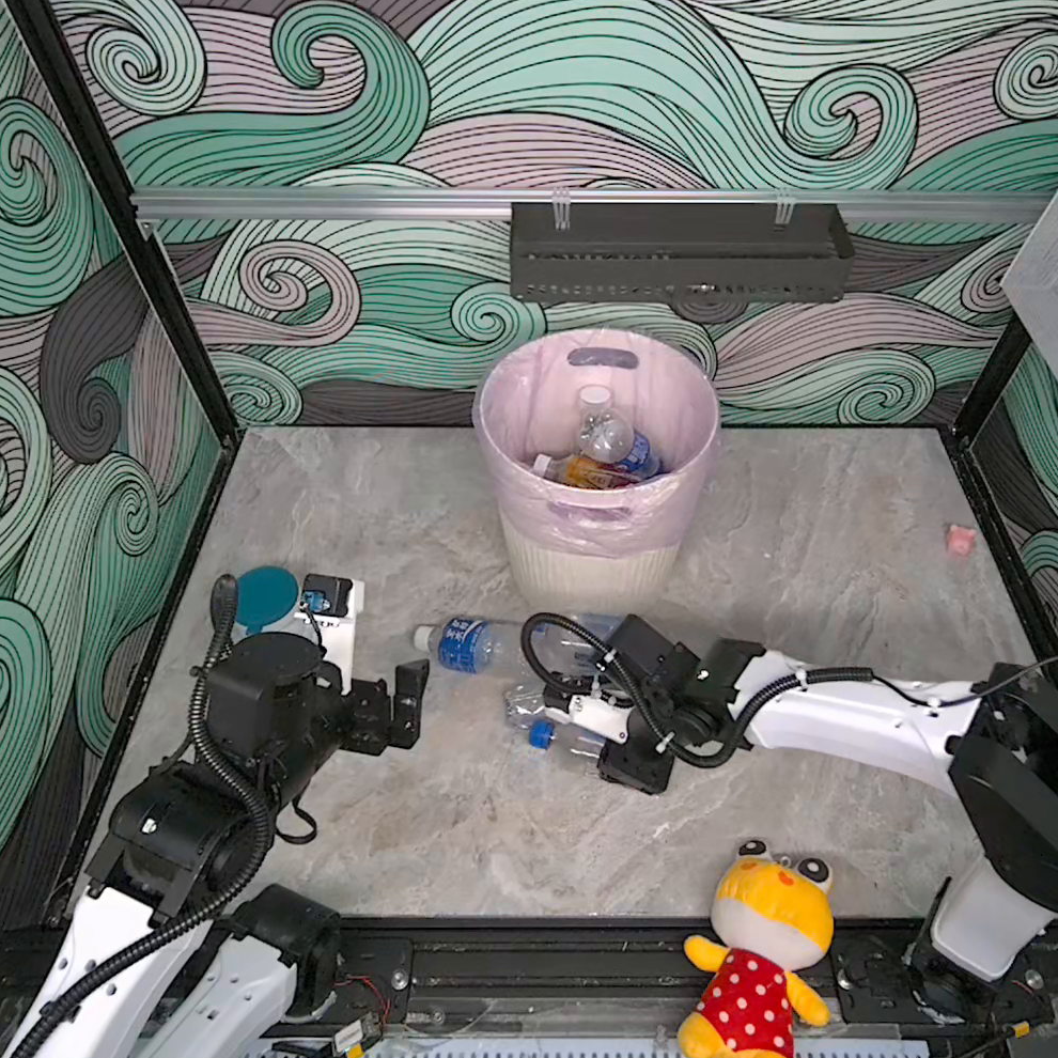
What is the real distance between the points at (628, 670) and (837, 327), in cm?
69.0
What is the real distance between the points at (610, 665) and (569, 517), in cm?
15.7
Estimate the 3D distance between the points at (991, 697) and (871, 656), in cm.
51.5
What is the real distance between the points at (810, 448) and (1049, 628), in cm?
40.8
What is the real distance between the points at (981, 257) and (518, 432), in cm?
66.6
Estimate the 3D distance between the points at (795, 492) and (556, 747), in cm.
53.8
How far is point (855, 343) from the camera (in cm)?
116.1
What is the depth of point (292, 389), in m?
1.219
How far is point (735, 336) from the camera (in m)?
1.156
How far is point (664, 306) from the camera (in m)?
1.123
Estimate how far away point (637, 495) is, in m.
0.771
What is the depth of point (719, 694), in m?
0.613
